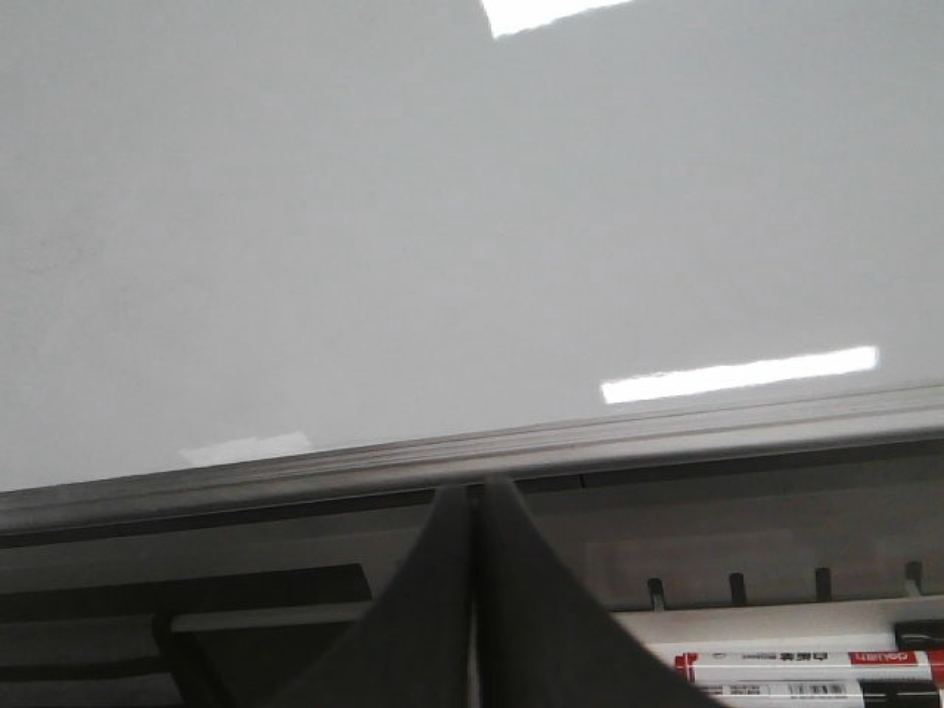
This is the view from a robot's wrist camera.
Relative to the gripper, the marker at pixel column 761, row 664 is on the right.
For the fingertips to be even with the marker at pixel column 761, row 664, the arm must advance 17.1 centimeters.
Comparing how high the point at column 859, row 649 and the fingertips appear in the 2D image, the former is lower.
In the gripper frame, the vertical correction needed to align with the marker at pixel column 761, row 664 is 19.7 centimeters down.
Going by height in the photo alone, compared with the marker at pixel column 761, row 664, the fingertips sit higher.
